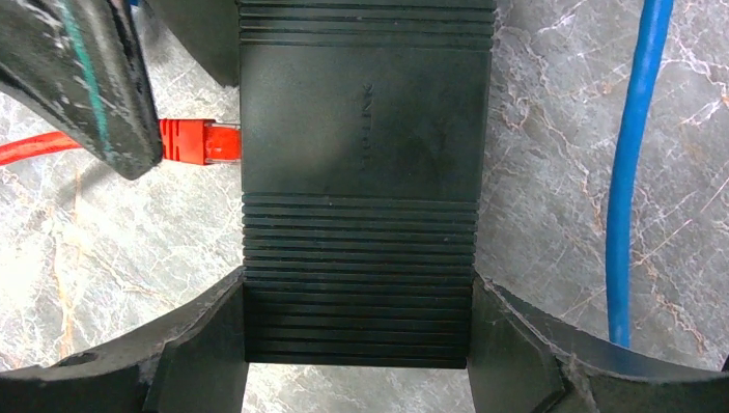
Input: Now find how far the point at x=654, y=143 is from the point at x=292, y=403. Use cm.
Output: About 16 cm.
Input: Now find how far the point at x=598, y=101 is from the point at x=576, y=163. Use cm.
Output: About 2 cm.
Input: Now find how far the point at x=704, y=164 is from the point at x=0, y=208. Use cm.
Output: About 26 cm.
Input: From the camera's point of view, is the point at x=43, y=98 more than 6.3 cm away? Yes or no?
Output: Yes.
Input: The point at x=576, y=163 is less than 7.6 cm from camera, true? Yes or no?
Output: No.
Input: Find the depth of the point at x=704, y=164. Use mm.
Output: About 147 mm.
